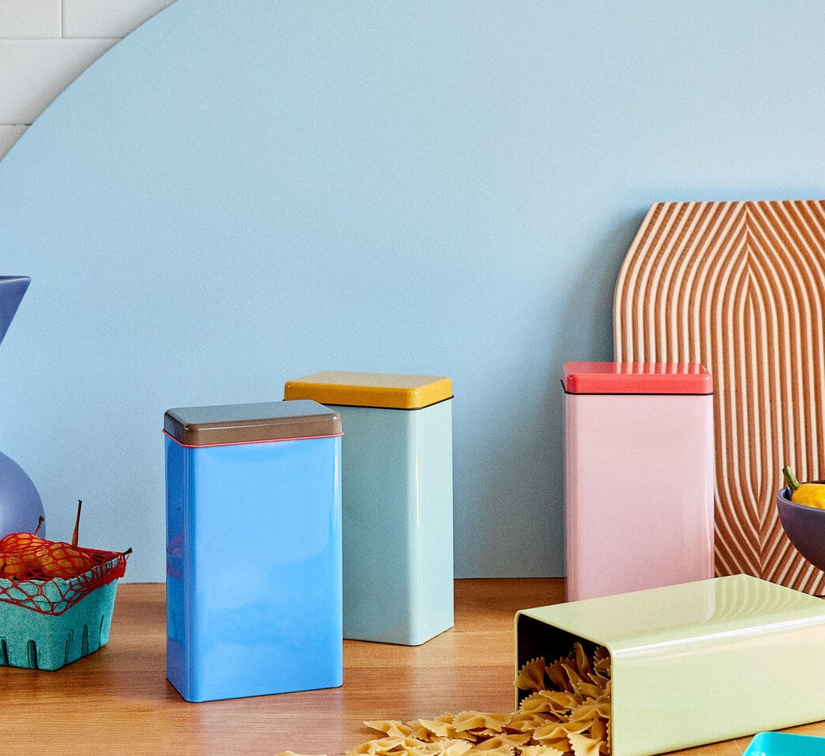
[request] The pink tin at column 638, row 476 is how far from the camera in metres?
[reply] about 1.2 m
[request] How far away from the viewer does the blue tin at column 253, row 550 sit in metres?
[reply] about 1.1 m
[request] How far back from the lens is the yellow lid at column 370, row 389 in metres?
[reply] about 1.2 m
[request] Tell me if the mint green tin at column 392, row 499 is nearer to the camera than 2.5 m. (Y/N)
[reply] Y
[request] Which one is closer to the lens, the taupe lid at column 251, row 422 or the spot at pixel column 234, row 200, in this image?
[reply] the taupe lid at column 251, row 422
